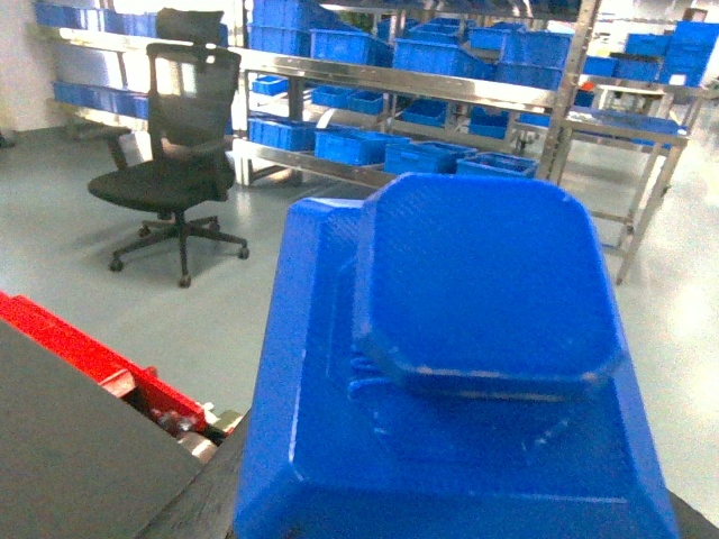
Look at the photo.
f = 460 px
Prompt: What distance is the point at (x=30, y=432) from the camera at? No need to be exact.
Response: The point at (x=30, y=432) sits about 39 centimetres away.

Prompt: I'm trying to figure out if the point at (x=54, y=329) or the point at (x=317, y=359) is closer to the camera. Which?
Response: The point at (x=317, y=359) is nearer the lens.

Prompt: What's the camera's distance to the point at (x=51, y=477)? No need to be exact.
Response: Around 36 centimetres.

Prompt: Tell me the distance between the camera and the point at (x=127, y=391). No need to be exact.
Response: Depth: 46 centimetres.

Prompt: The point at (x=30, y=432) from the point at (x=317, y=359), distance? No need to be exact.
Response: roughly 45 centimetres

Prompt: From this vantage point, how far off is the point at (x=107, y=478)? No need to be exact.
Response: The depth is 36 centimetres.

Prompt: The point at (x=231, y=439) is less than 13 centimetres from camera, true? (Y/N)
Response: Y

